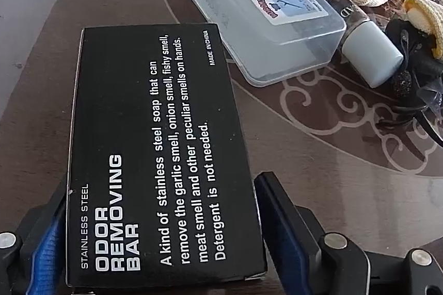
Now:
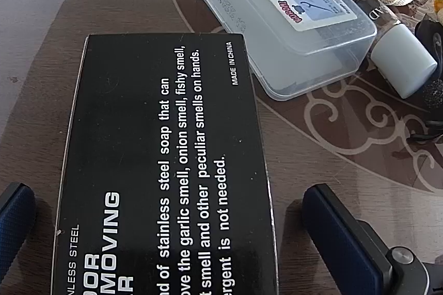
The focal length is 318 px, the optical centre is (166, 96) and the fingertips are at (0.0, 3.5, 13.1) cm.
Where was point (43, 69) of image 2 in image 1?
[43, 56]
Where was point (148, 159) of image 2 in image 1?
[143, 126]
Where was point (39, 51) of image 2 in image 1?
[38, 40]
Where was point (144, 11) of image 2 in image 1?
[135, 7]
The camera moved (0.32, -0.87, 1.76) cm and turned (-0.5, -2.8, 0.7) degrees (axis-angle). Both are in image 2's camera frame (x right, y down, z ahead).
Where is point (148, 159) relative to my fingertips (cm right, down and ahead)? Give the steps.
Same point in image 1: (143, 126)
Lens distortion: small
With the camera's turn undone = (143, 126) rotated by (0.5, 2.8, -0.7) degrees = (159, 123)
Parallax in y = 123 - 159 = -36 px
Pixels from centre = 123 - 96 = 27 px
Depth = (focal length * move down - pixels from centre * move ahead) / parallax = (318 * (-0.87) - 27 * 1.76) / (-36) = (-276.66 - 47.52) / (-36) = -324.18 / (-36) = 9.0 cm
Right of the camera = (x - centre x) * depth / focal length = (148 - 166) * 9.0 / 318 = -0.5 cm
Down from the camera = (y - centre y) * depth / focal length = (159 - 96) * 9.0 / 318 = 1.8 cm
Offset = (right, down, depth) - fingertips = (-0.5, 1.8, 9.0) - (0.0, 3.5, 13.1) = (-0.5, -1.7, -4.1) cm
Would closing now pinch that exact spot? no
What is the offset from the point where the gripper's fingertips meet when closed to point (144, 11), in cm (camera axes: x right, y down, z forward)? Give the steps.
Same point in image 1: (135, 7)
Lens distortion: small
With the camera's turn undone = (135, 7) rotated by (0.5, 2.8, -0.7) degrees = (149, 5)
Parallax in y = 5 - 11 = -6 px, too small to triangulate
Depth by eye ≈ 17.0 cm
Right of the camera ≈ -1.2 cm
Down from the camera ≈ -4.7 cm
Offset = (right, down, depth) - fingertips = (-1.2, -4.7, 17.0) - (0.0, 3.5, 13.1) = (-1.2, -8.2, 3.9) cm
Would closing now pinch that exact spot? no
